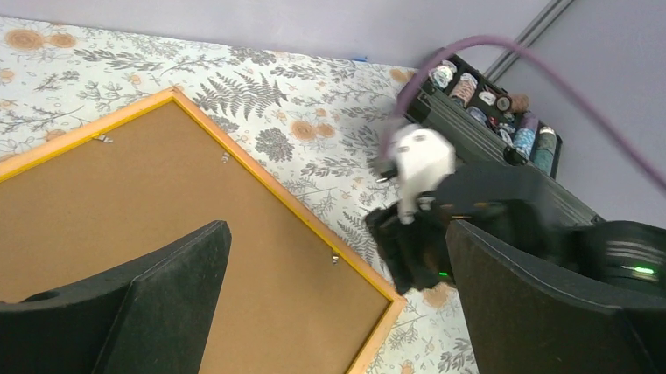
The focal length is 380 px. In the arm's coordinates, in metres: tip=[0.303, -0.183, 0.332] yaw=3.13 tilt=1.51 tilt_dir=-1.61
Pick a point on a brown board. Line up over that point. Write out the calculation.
Brown board: pixel (77, 211)
Going straight down, the gripper lands at: (220, 360)
Error right in the image ≈ -0.179 m
Error up in the image ≈ 0.135 m
Image right, in the arm's axes = (cos(yaw), sin(yaw)) = (cos(3.13), sin(3.13)) = (-1.000, 0.012)
Image up, in the arm's axes = (-sin(yaw), cos(yaw)) = (-0.012, -1.000)
Move = error right × image right + error up × image up = -0.179 × (-1.000, 0.012) + 0.135 × (-0.012, -1.000) = (0.177, -0.137) m
New position = tip + move = (0.303, -0.183) + (0.177, -0.137) = (0.480, -0.320) m
Length of the move = √(0.177² + (-0.137)²) = 0.224 m
Already lined up (within 0.02 m)? 0.224 ≥ 0.02, so no
